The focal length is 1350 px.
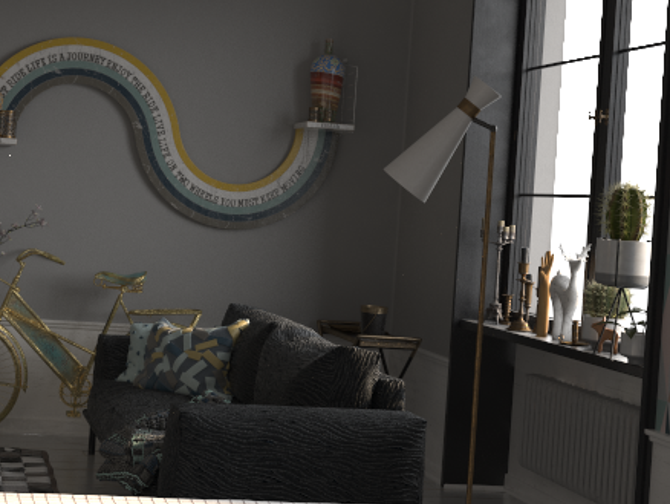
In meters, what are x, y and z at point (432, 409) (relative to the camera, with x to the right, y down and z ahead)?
(0.47, 0.77, 6.81)

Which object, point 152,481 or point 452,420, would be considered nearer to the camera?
point 152,481

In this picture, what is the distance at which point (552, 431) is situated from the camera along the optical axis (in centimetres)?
597

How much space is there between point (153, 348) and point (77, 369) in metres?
0.78

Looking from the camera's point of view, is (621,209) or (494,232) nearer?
(621,209)

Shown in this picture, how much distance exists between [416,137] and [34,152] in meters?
2.01

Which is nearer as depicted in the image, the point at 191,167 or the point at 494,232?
the point at 494,232

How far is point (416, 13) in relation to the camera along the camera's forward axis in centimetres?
735

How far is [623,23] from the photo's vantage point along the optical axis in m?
5.65

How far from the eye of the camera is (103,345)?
641 cm

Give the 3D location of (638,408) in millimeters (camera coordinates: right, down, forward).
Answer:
(1139, 588, 5369)

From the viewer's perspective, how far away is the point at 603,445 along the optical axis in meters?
5.54

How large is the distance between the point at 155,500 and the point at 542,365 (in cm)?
435

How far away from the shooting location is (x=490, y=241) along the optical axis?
640 cm

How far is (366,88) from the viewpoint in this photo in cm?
736

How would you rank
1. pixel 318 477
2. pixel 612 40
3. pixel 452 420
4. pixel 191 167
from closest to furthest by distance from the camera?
1. pixel 318 477
2. pixel 612 40
3. pixel 452 420
4. pixel 191 167

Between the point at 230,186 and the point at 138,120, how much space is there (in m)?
0.60

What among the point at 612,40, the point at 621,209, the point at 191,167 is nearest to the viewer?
the point at 621,209

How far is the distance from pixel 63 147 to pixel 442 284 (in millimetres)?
2053

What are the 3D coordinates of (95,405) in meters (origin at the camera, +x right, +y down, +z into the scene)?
(-1.07, 0.69, 6.00)

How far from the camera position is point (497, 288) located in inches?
252

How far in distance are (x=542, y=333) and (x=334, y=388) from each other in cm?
133

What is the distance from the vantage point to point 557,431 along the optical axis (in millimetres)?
5924
